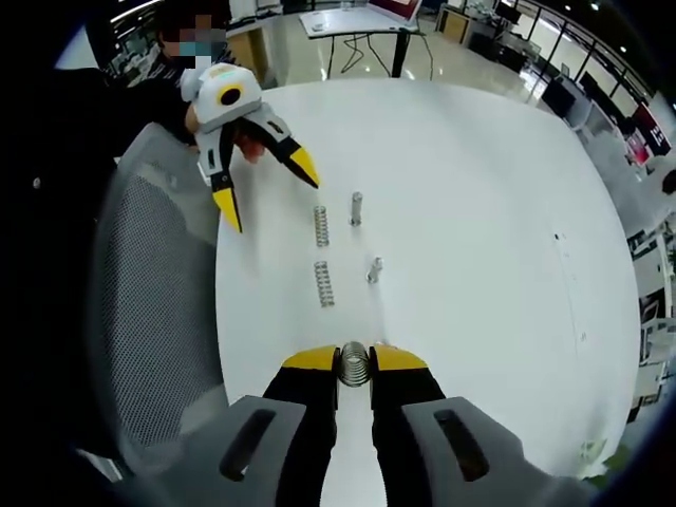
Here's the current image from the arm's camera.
**Question:** Is point (222,137) farther from the camera than point (284,246), or is it the other way around?
**Answer:** Point (284,246), I'd say.

**Question:** Can you see whether point (495,212) or point (443,76) is farther from the camera?
**Answer:** The farther one is point (443,76).

**Question:** How far does point (294,243) lie from the point of view of this shot? A rough figure will do.
**Answer:** I'd estimate 0.29 meters.

**Question:** Along the viewing direction, how far away is point (402,221)? A rough figure will do.
**Answer:** That's 0.30 meters.

**Question:** What's the as-the-crow-flies distance from point (222,137) to point (402,221)? A rough figure will do.
**Answer:** They're about 0.25 meters apart.

**Question:** Let me know the depth of point (400,286). A rough figure will do.
**Answer:** Somewhere near 0.26 meters.

